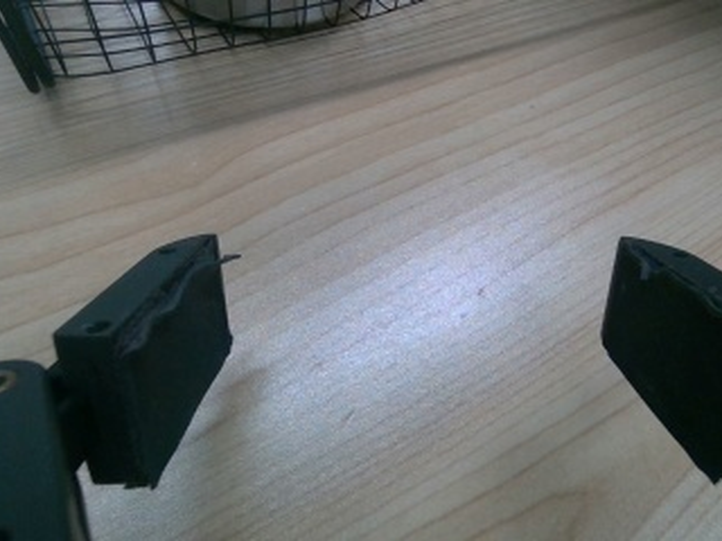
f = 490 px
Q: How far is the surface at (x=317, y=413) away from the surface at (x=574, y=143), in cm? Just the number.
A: 13.1
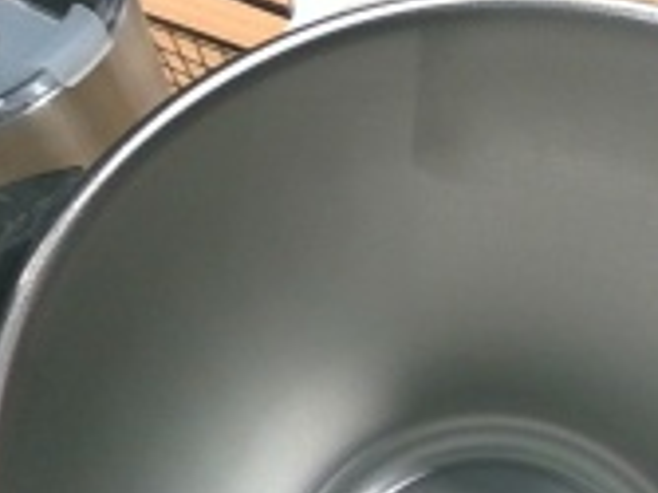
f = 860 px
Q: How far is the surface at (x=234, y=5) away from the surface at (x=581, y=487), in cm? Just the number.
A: 38.9
